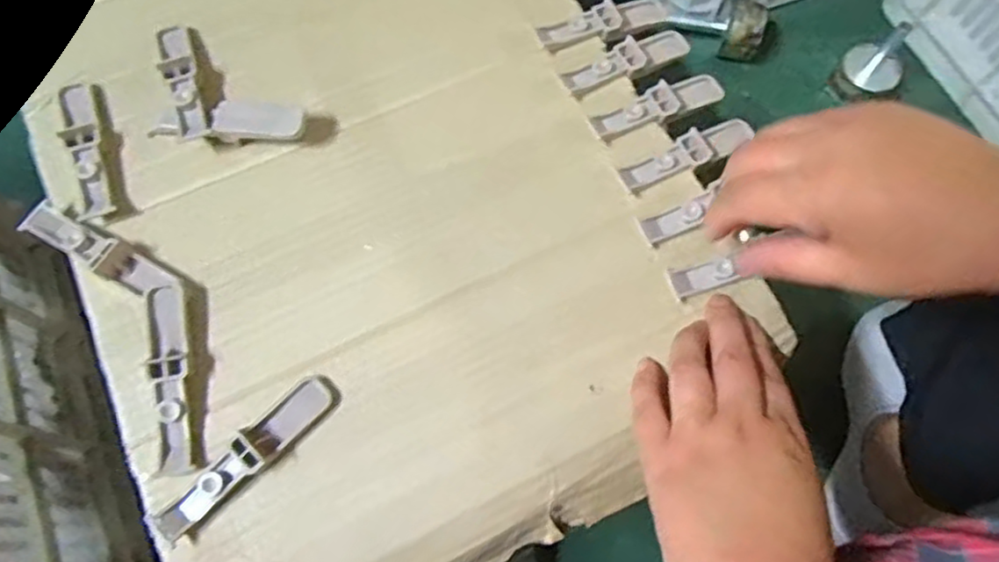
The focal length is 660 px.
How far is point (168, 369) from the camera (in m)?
0.333
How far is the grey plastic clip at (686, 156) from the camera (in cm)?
39.4
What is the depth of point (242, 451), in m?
0.319
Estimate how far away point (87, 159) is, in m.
0.376
